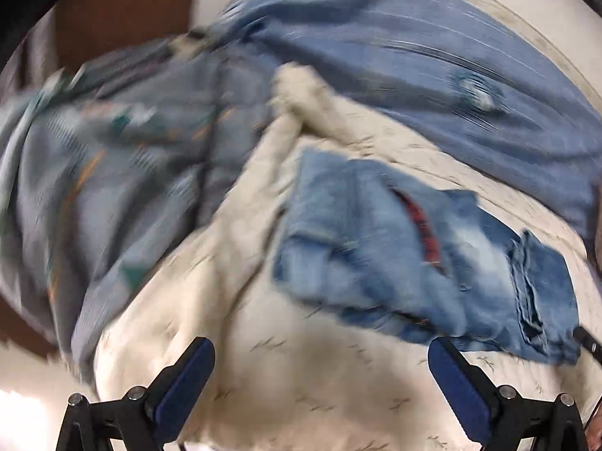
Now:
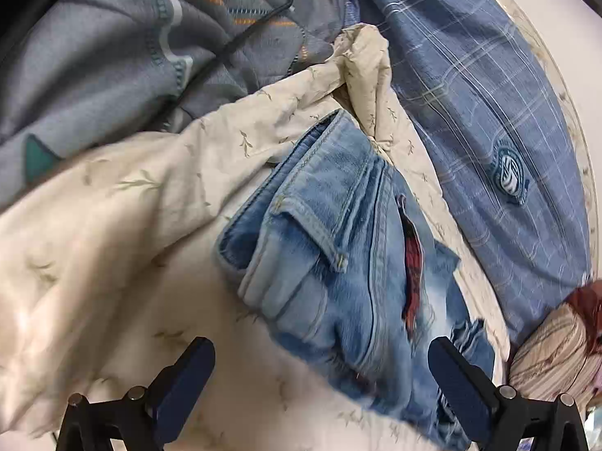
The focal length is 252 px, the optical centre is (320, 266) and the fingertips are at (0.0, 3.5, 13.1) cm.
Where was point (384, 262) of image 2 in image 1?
[387, 229]
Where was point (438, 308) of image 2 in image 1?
[477, 242]
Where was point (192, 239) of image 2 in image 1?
[255, 279]
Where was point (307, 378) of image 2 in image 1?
[379, 340]
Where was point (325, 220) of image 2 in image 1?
[329, 224]
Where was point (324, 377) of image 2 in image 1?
[392, 334]
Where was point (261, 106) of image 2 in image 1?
[252, 178]
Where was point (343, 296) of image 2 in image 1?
[362, 265]
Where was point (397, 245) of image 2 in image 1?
[397, 212]
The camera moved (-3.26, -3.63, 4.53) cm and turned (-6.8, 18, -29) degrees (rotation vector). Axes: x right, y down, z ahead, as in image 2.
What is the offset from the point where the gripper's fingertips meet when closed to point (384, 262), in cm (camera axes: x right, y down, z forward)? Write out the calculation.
Same point in image 1: (387, 229)
Lens distortion: small
With the camera's turn undone = (387, 229) rotated by (6.8, -18, 29) degrees = (327, 218)
Disparity in x = 327 - 384 = -57 px
Pixels from centre = 327 - 320 = 7 px
Depth = (focal length · move right - pixels from centre · move ahead) / disparity = (252 · (-3.26) - 7 · 4.53) / (-57) = (-821.52 - 31.71) / (-57) = -853.23 / (-57) = 15.0 cm
Right of the camera = (x - centre x) · depth / focal length = (384 - 320) · 15.0 / 252 = 3.8 cm
Down from the camera = (y - centre y) · depth / focal length = (262 - 266) · 15.0 / 252 = -0.2 cm
Offset = (right, down, depth) - fingertips = (3.8, -0.2, 15.0) - (0.0, 3.5, 13.1) = (3.8, -3.7, 1.9) cm
Would closing now pinch that exact spot? no
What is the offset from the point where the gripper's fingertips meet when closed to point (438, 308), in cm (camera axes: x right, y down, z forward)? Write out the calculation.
Same point in image 1: (477, 242)
Lens distortion: too large to triangulate
Estimated depth ≈ 27.3 cm
Right of the camera ≈ 14.1 cm
Down from the camera ≈ 5.0 cm
Offset = (right, down, depth) - fingertips = (14.1, 5.0, 27.3) - (0.0, 3.5, 13.1) = (14.1, 1.5, 14.2) cm
Would closing now pinch that exact spot? no
